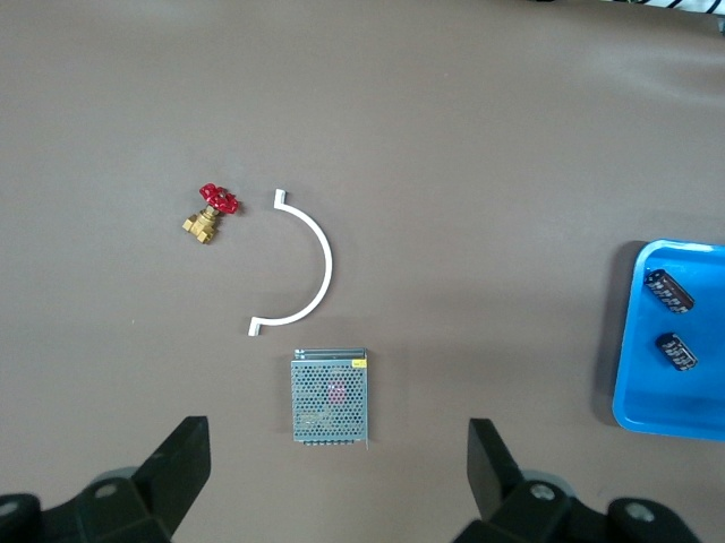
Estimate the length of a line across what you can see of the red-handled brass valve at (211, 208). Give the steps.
Actual span ≈ 7.3 cm
Endpoints: (192, 234), (225, 190)
Apparent span = sqrt((225 - 192)^2 + (234 - 190)^2) = 55 px
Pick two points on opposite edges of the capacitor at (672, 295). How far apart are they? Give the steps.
Actual span ≈ 6.8 cm
Endpoints: (650, 272), (688, 311)
Apparent span = sqrt((688 - 650)^2 + (311 - 272)^2) = 54 px
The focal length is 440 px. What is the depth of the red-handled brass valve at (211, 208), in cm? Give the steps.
Depth = focal length * actual span / apparent span = 440 * 7.3 / 55 = 58.4 cm
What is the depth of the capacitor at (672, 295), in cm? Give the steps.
Depth = focal length * actual span / apparent span = 440 * 6.8 / 54 = 55.4 cm
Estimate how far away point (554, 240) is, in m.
0.605
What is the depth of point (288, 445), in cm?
61.6
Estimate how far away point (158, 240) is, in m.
0.595
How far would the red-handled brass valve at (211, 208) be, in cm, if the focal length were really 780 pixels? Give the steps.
Depth = focal length * actual span / apparent span = 780 * 7.3 / 55 = 103.5 cm
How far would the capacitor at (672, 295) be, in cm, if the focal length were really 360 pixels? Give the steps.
Depth = focal length * actual span / apparent span = 360 * 6.8 / 54 = 45.3 cm
